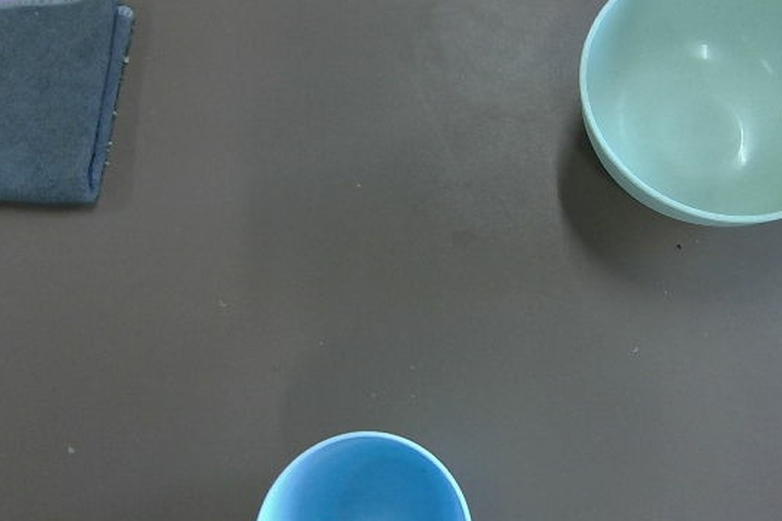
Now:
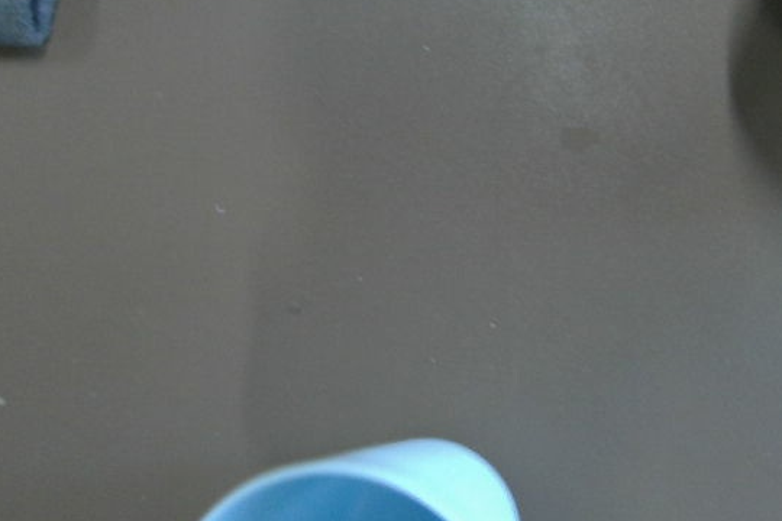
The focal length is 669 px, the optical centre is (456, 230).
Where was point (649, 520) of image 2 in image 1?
[526, 490]
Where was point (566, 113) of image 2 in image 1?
[454, 222]
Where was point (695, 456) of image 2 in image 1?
[554, 444]
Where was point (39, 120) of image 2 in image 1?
[94, 252]
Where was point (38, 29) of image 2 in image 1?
[92, 191]
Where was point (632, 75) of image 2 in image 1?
[495, 194]
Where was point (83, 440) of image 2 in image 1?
[134, 472]
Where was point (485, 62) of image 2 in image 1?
[399, 192]
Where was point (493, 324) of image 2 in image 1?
[414, 367]
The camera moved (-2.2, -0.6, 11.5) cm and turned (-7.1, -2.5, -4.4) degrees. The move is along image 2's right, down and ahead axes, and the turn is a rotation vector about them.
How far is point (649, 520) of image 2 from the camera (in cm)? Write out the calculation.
Same point in image 1: (526, 490)
Lens distortion: small
Corrected for the turn = (526, 490) rotated by (7.1, 2.5, 4.4) degrees = (536, 405)
Disparity in y = 405 - 520 = -115 px
Pixels from centre = 405 - 230 = 175 px
Depth = (focal length · move down - pixels from centre · move ahead) / disparity = (669 · (-0.6) - 175 · 11.5) / (-115) = (-401.4 - 2012.5) / (-115) = -2413.9 / (-115) = 21.0 cm
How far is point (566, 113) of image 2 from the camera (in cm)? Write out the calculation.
Same point in image 1: (454, 222)
Lens distortion: small
Corrected for the turn = (454, 222) rotated by (7.1, 2.5, 4.4) degrees = (487, 140)
Disparity in x = 487 - 566 = -79 px
Pixels from centre = 487 - 456 = 31 px
Depth = (focal length · move right - pixels from centre · move ahead) / disparity = (669 · (-2.2) - 31 · 11.5) / (-79) = (-1471.8 - 356.5) / (-79) = -1828.3 / (-79) = 23.1 cm
